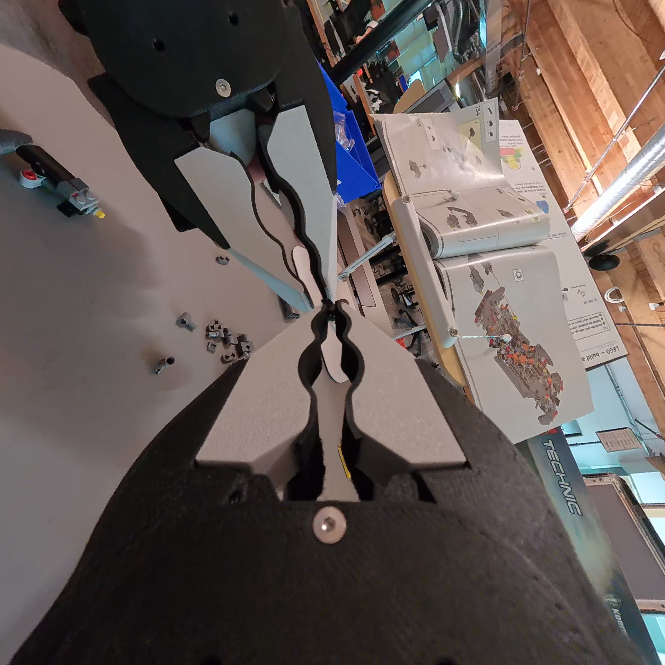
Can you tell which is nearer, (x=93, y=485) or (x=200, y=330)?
(x=93, y=485)

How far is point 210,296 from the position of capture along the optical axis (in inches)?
10.83

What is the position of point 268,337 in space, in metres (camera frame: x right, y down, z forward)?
(-0.075, 0.006, 0.326)

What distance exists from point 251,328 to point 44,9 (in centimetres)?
23.5

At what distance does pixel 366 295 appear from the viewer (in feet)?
2.178

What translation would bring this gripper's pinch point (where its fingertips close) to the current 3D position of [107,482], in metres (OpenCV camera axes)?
(-0.134, 0.104, 0.014)

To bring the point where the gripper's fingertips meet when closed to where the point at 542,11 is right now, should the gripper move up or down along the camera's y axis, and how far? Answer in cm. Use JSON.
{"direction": "up", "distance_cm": 528.9}

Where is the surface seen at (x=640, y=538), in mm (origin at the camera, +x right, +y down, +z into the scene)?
(688, 460, 622)

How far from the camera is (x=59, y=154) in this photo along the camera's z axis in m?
0.203

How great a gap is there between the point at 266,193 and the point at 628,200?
5.269 metres

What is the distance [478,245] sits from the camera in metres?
0.371

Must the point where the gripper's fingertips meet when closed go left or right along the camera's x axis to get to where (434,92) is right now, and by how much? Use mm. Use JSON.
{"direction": "right", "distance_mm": 286}

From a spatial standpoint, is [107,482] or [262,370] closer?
[262,370]

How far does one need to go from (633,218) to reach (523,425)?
151.85 inches

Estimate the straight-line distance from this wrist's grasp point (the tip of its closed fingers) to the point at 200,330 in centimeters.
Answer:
15.7

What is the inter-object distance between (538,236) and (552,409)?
0.242m

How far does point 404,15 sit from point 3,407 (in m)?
1.203

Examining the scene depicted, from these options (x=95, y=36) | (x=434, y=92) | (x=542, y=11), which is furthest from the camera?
(x=542, y=11)

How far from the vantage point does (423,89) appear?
1780 mm

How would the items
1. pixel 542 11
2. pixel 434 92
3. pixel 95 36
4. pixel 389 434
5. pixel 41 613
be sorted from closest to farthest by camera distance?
pixel 389 434
pixel 95 36
pixel 41 613
pixel 434 92
pixel 542 11

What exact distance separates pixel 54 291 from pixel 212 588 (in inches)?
8.47

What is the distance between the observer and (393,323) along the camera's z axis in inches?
136.52

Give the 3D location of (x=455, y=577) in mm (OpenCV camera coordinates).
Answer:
(19, 38, 43)

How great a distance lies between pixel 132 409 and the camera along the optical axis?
189 millimetres

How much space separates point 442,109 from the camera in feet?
2.414

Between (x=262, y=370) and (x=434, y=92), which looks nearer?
(x=262, y=370)

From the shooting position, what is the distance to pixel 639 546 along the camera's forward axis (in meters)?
0.616
